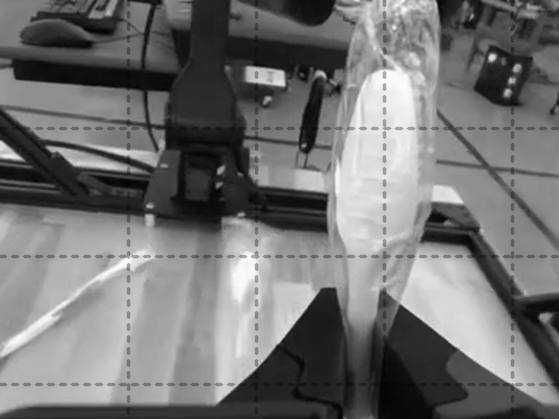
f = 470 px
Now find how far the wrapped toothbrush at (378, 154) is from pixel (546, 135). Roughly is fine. 16 feet
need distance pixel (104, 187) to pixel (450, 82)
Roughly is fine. 17 feet
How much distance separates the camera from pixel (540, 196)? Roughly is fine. 10 feet
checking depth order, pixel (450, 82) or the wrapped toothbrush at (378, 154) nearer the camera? the wrapped toothbrush at (378, 154)
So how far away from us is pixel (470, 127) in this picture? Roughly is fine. 13 feet
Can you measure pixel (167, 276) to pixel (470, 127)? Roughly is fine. 13 feet
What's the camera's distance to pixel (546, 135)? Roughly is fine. 14 feet
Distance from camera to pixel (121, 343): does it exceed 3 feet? no
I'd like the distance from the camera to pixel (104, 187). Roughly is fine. 2 feet
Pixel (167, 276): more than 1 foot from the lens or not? yes
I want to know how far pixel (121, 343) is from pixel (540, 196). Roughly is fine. 11 feet
